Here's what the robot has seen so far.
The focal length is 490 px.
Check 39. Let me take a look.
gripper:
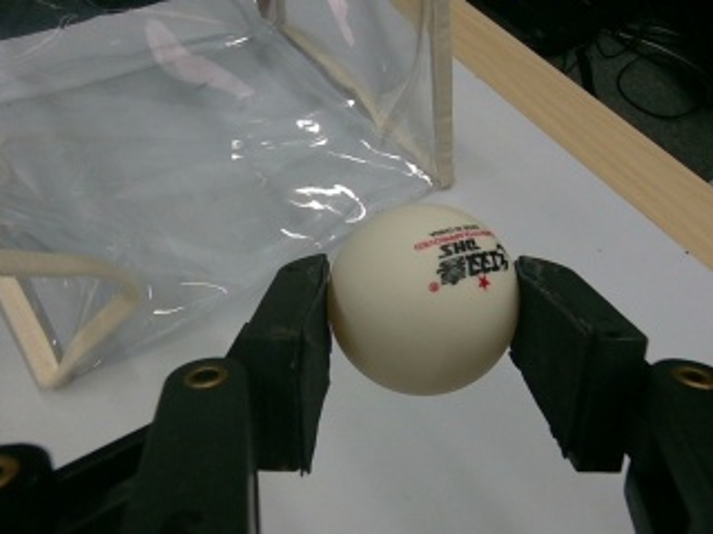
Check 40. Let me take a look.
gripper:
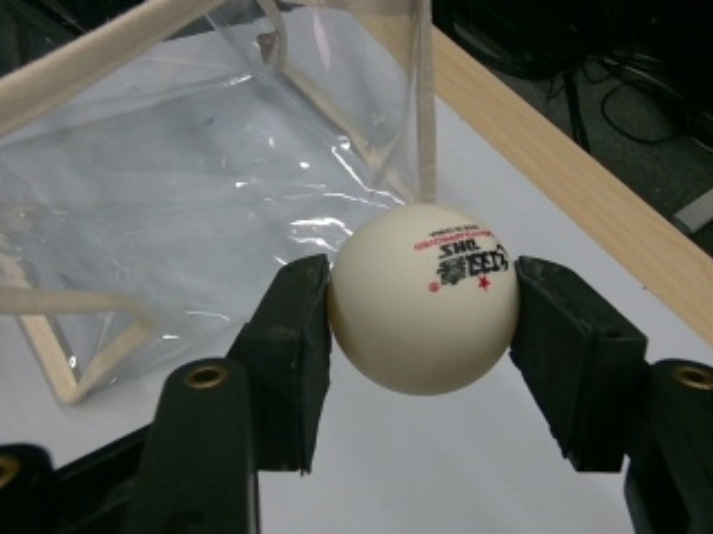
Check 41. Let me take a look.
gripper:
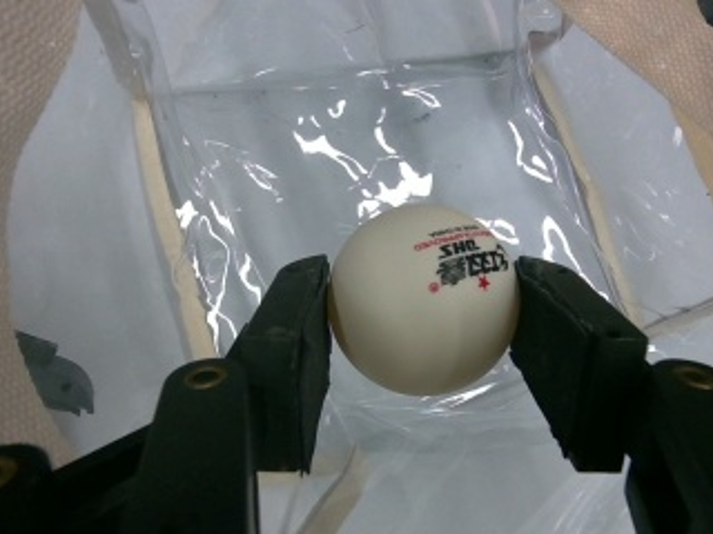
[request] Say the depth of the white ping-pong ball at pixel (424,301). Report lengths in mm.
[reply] 81
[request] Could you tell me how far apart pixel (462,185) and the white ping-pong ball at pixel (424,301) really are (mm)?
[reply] 217
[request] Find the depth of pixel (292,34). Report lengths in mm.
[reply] 286
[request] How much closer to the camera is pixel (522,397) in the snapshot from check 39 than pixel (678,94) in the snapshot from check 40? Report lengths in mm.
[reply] 1216
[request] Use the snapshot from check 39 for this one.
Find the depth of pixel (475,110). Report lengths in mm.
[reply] 352
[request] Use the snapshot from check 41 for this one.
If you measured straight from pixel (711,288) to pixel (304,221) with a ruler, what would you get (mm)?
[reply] 262
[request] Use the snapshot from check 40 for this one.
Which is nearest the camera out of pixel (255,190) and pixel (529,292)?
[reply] pixel (529,292)
